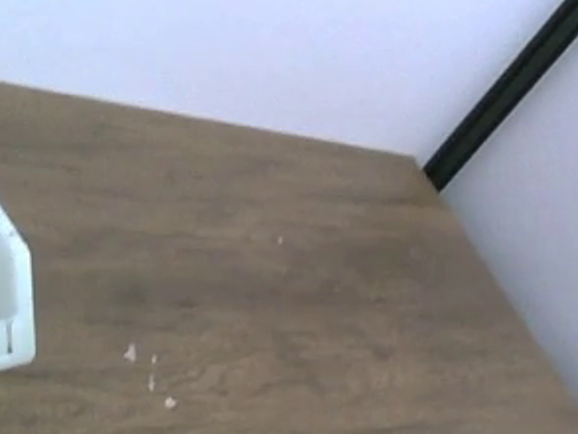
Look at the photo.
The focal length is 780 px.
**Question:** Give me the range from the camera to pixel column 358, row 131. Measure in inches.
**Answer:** Close to 36.8 inches.

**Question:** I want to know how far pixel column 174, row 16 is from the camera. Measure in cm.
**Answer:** 71.0 centimeters.

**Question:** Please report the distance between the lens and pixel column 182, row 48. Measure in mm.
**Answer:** 740 millimeters from the camera.

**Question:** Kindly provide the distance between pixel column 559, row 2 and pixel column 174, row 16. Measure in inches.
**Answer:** That's roughly 18.1 inches.

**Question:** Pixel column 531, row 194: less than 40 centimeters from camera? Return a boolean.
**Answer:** false

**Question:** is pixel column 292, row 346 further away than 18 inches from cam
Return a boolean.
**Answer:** true

